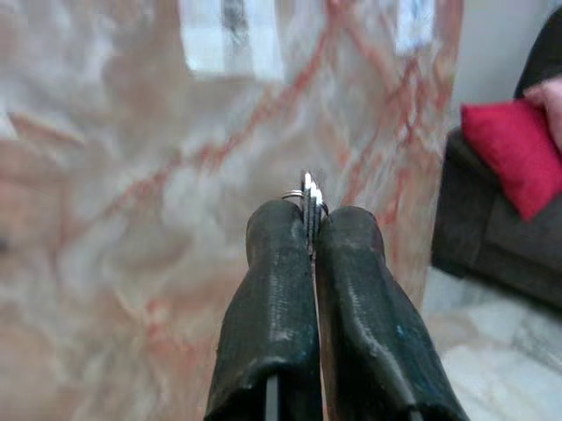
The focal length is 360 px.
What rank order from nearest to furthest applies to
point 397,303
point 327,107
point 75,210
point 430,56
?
1. point 397,303
2. point 75,210
3. point 327,107
4. point 430,56

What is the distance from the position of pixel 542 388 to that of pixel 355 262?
1.19 m

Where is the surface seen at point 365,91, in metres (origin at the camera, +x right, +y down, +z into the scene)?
(0.096, -0.134, 0.407)

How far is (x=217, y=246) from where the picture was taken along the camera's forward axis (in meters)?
0.32

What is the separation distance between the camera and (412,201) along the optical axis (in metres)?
0.59

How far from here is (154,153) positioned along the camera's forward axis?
253 mm

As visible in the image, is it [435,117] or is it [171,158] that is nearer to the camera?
[171,158]

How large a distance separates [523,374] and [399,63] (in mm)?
973

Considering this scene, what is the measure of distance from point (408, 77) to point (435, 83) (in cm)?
8.8

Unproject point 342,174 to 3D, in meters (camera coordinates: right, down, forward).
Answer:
(0.074, -0.042, 0.427)

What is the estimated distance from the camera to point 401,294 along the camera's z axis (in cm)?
6.5

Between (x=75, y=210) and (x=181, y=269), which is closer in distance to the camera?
(x=75, y=210)

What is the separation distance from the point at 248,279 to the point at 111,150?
19.8 centimetres

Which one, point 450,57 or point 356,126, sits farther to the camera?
point 450,57

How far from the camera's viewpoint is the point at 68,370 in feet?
0.85

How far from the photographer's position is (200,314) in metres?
0.34

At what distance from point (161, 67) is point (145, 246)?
0.13 m

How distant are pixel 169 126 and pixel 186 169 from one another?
36 mm

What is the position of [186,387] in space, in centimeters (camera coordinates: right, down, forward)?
(-9.3, 17.6, 35.4)

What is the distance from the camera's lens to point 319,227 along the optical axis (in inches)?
3.76

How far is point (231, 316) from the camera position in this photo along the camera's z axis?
0.07 metres

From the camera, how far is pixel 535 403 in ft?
2.96

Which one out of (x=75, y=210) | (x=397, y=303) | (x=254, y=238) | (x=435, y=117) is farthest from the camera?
(x=435, y=117)
